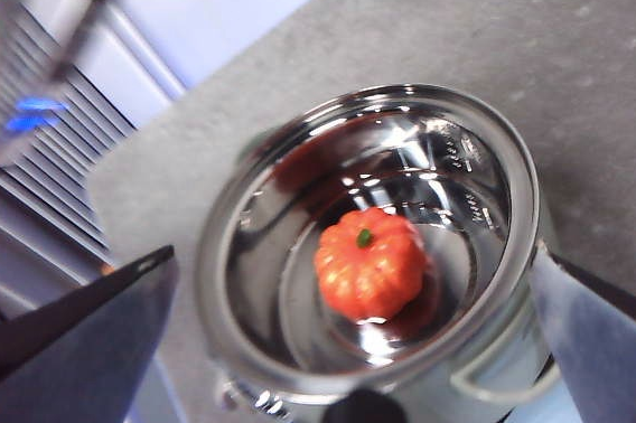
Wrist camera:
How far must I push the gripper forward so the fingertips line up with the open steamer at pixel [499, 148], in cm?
20.0 cm.
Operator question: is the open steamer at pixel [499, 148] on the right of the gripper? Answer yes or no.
Yes.
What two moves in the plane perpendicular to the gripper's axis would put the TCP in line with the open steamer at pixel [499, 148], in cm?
Right 9.6 cm; down 4.0 cm.
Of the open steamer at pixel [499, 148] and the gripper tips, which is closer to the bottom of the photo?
The gripper tips.
